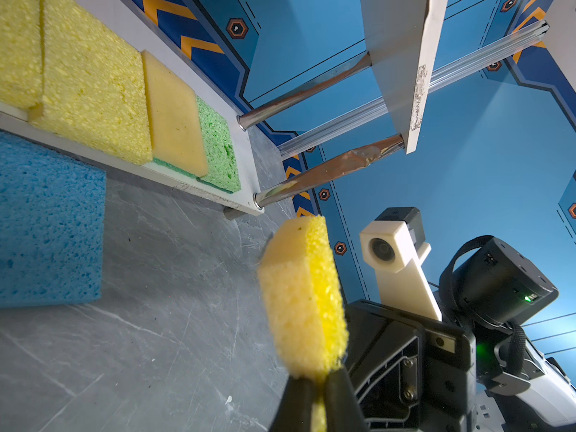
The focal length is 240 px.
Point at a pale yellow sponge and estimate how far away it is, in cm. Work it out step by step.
Location: (93, 107)
Opposite edges: (43, 75), (144, 86)
Apparent size = √((144 - 43)² + (86 - 75)²) = 102 px
Physical size ≈ 8.4 cm
Distance = focal length · physical size / apparent size = 240 · 8.4 / 102 = 19.8 cm
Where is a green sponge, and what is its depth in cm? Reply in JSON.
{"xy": [222, 177], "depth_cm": 32.3}
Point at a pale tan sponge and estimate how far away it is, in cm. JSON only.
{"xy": [172, 99], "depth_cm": 27.3}
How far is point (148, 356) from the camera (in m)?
0.245
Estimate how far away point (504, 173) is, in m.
0.745
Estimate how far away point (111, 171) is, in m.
0.271
